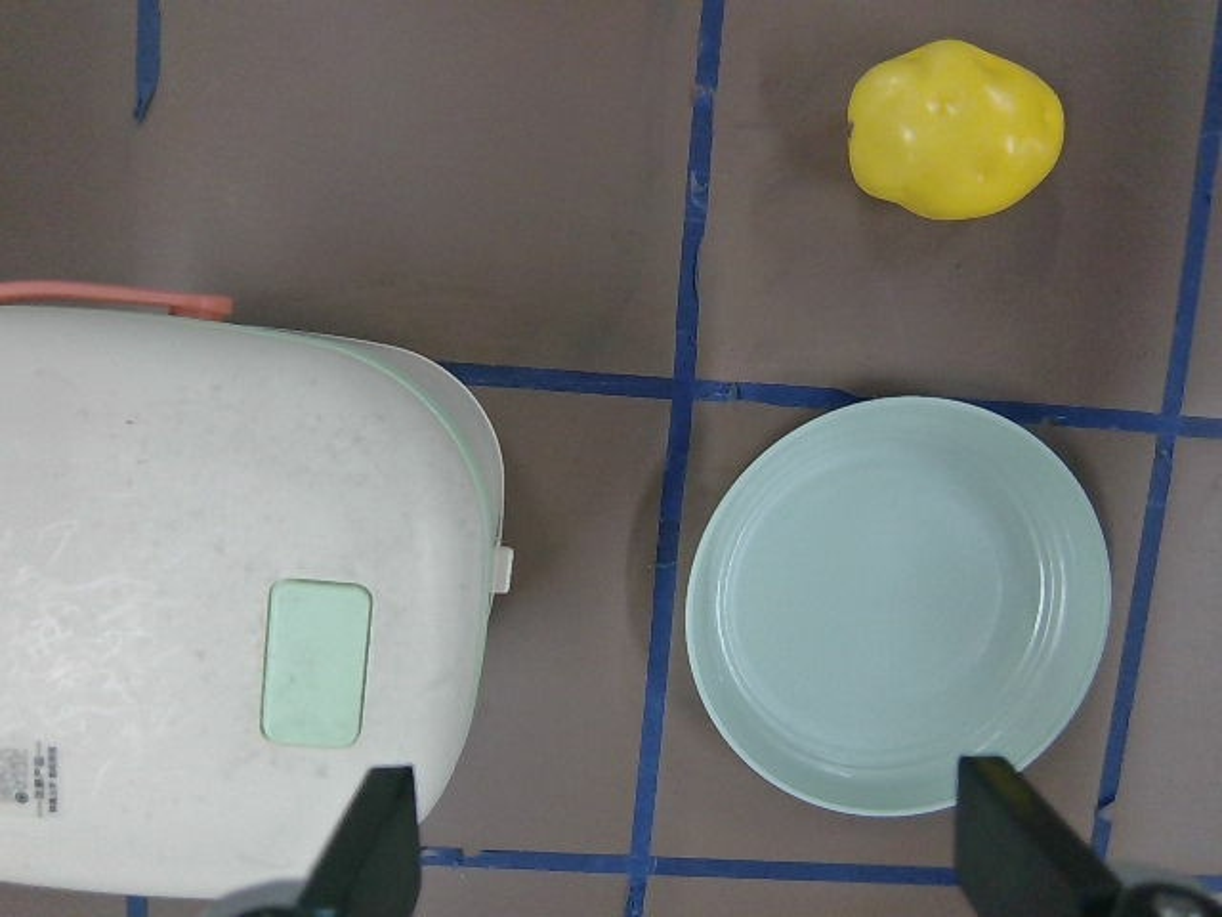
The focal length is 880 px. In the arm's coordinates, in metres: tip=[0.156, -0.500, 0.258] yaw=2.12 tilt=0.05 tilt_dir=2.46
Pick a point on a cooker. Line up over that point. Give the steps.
Cooker: pixel (209, 575)
Where the gripper would land: (618, 538)
Gap right in the image ≈ -0.114 m
Gap up in the image ≈ 0.025 m (measured in the arm's xy plane; from this camera angle, the point appears below the landing spot)
Image right, in the arm's axes = (cos(yaw), sin(yaw)) = (cos(2.12), sin(2.12)) = (-0.522, 0.853)
Image up, in the arm's axes = (-sin(yaw), cos(yaw)) = (-0.853, -0.522)
Move = gap right · image right + gap up · image up = -0.114 · (-0.522, 0.853) + 0.025 · (-0.853, -0.522) = (0.038, -0.110) m
Target = tip + move = (0.156, -0.500) + (0.038, -0.110) = (0.194, -0.610) m
Distance to move = √(0.038² + (-0.110)²) = 0.116 m
Already lined up (within 0.02 m)? 0.116 ≥ 0.02, so no
